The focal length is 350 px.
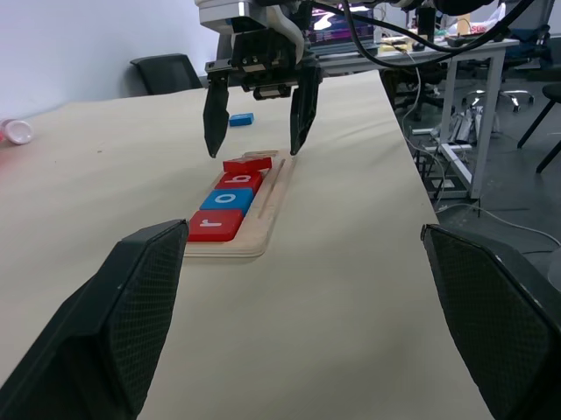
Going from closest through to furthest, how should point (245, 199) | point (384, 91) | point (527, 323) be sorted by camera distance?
point (527, 323) → point (245, 199) → point (384, 91)

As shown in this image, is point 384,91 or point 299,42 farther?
point 384,91

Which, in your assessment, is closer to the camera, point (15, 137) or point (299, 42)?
point (299, 42)

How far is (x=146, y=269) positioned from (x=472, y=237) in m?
0.07

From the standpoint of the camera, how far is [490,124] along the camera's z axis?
47.28 inches

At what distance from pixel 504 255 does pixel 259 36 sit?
0.23 m

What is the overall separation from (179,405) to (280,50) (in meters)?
0.24

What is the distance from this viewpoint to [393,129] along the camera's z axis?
346 millimetres

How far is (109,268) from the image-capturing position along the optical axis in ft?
0.21

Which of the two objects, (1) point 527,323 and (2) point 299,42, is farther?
(2) point 299,42

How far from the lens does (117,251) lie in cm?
7.0

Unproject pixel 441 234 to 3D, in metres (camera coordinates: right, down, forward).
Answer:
(0.042, 0.006, 0.089)

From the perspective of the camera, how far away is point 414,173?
26.2 centimetres

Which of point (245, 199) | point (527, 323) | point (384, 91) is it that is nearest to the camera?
point (527, 323)

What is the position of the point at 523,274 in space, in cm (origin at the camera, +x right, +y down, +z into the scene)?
(4.6, 1.2, 6.5)

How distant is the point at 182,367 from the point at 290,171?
0.19 metres

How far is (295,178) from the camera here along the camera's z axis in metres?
0.27

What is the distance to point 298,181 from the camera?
26.7 cm

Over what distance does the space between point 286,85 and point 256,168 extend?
0.248 ft

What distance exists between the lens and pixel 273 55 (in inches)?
9.96

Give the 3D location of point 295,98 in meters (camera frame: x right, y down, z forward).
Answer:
(0.011, -0.089, 0.266)

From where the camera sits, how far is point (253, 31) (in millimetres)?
246

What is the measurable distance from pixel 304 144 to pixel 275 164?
0.173 feet
